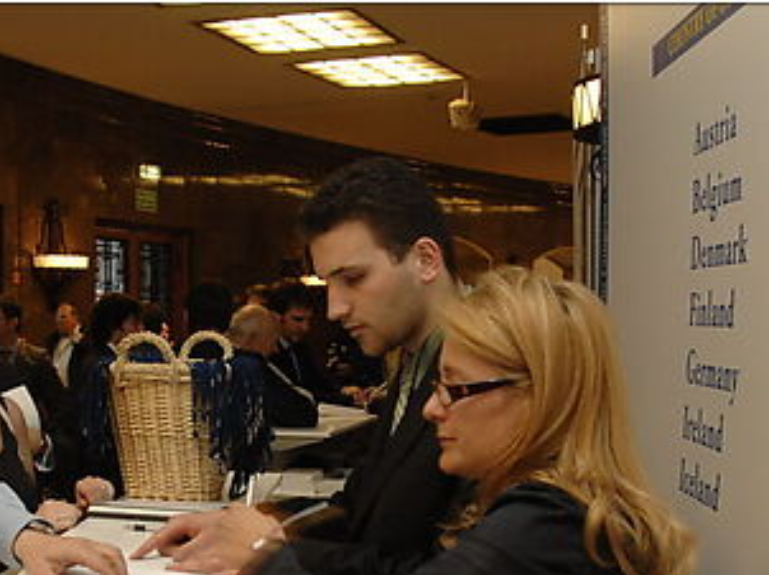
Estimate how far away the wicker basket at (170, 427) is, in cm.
280.9
